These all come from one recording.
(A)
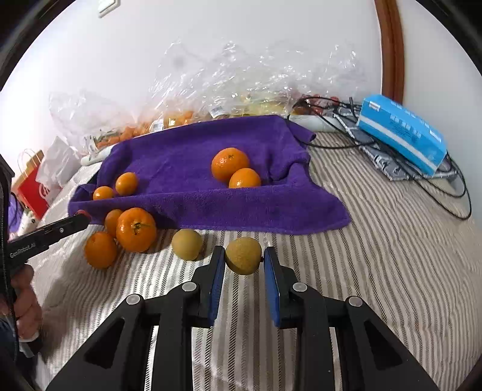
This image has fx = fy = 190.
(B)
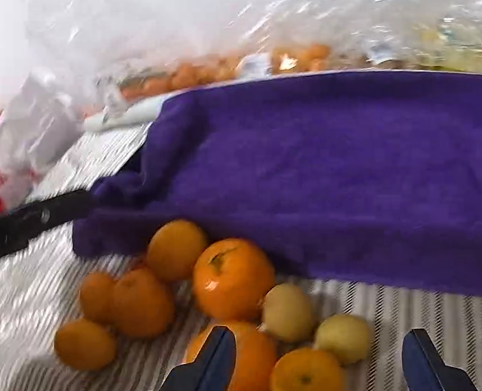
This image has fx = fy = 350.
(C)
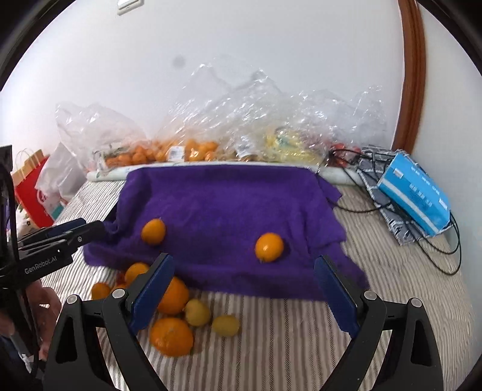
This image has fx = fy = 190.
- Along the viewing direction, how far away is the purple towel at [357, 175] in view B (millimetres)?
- The camera is 242 millimeters from the purple towel at [357, 175] in view B.
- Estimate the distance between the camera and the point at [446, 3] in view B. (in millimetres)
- The depth is 298 millimeters.
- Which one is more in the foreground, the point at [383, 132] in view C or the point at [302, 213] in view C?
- The point at [302, 213] in view C is closest.
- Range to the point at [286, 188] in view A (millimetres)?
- Depth: 147 millimeters.
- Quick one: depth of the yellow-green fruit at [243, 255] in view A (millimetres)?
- It's 110 millimeters away.
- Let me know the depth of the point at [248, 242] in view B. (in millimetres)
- The point at [248, 242] in view B sits about 194 millimeters away.
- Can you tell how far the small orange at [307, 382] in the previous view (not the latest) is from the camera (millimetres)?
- About 119 millimeters from the camera.
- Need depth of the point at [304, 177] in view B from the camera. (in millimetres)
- Maybe 259 millimeters.
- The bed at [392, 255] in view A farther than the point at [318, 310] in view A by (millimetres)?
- About 63 millimeters further away.
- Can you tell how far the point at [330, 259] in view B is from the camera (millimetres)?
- Roughly 178 millimeters from the viewpoint.
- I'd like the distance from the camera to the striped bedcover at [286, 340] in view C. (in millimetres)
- I'd say 146 millimeters.
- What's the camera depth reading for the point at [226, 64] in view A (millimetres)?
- Roughly 338 millimeters.
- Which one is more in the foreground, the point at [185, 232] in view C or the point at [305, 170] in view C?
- The point at [185, 232] in view C is closest.
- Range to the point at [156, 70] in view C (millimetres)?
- It's roughly 342 millimeters from the lens.
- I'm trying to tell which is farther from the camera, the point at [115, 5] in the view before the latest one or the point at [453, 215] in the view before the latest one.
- It would be the point at [115, 5] in the view before the latest one.
